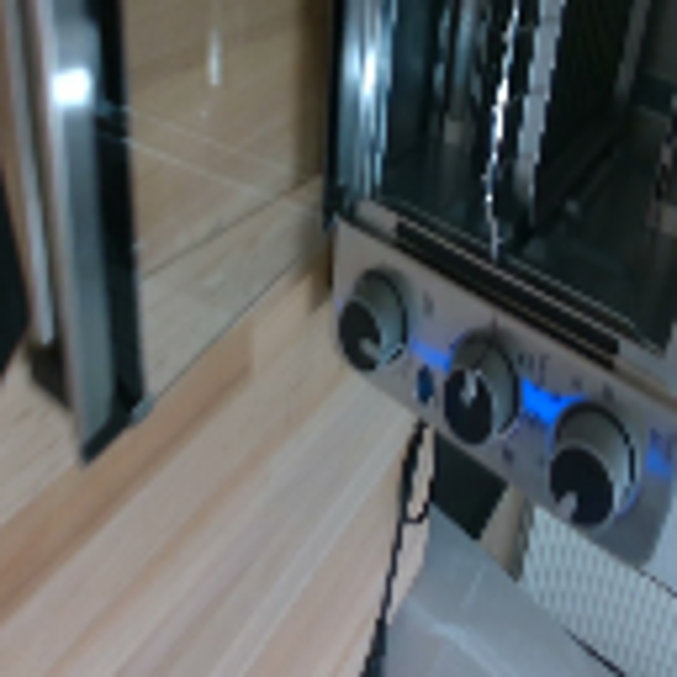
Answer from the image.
Where along the depth axis is pixel (547,60), counting from the camera? Give it in cm. -> 31.5
Can you tell me whether pixel (626,261) or pixel (55,552) is closer to the camera? -> pixel (55,552)
distance camera pixel (240,298)
Give it in cm. -> 32.1
Is it the case that pixel (483,568) lies farther from the camera than pixel (208,282)? -> yes
How far from the camera would you say pixel (579,346) is? Give it in cm. -> 31.8
Distance from pixel (626,261) to pixel (208,282)? Give it in cm. -> 21.9
